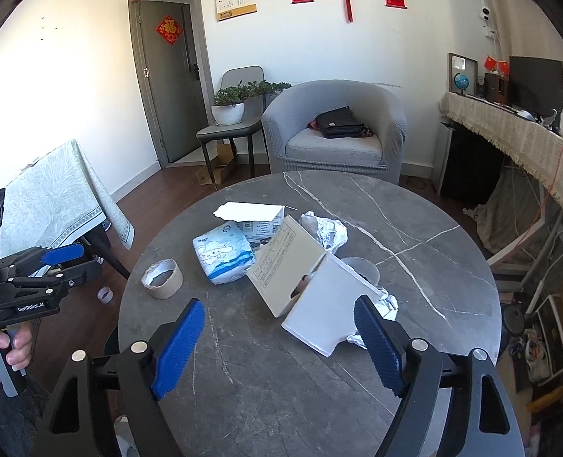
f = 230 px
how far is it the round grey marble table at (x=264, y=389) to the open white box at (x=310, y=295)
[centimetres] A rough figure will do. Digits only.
9
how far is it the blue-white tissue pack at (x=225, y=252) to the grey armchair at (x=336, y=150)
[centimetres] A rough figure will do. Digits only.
94
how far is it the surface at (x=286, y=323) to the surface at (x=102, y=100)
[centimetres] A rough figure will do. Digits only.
232
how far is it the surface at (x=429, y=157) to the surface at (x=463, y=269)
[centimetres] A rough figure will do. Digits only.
158
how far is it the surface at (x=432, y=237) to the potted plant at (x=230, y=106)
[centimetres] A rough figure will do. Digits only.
139
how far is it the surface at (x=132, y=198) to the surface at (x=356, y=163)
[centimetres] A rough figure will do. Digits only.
184
